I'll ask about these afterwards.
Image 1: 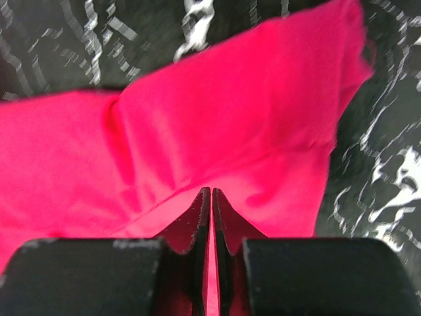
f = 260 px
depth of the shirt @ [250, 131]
About 160 mm.
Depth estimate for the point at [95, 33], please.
About 165 mm.
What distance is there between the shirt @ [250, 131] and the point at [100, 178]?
About 130 mm.
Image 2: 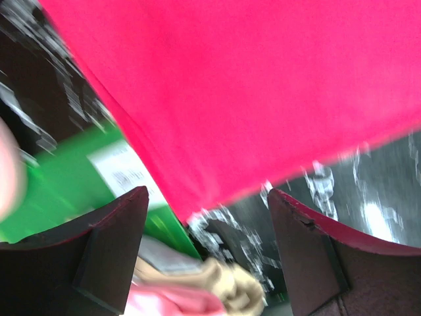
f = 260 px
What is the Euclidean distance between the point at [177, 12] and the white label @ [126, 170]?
About 154 mm.
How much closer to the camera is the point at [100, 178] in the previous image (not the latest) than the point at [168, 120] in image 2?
40 mm.
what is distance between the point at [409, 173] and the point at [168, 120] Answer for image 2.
About 243 mm.
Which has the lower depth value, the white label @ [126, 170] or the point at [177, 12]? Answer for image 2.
The point at [177, 12].
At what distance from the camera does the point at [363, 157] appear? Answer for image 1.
About 165 mm.
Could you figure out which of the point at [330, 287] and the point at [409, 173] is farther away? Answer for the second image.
The point at [409, 173].
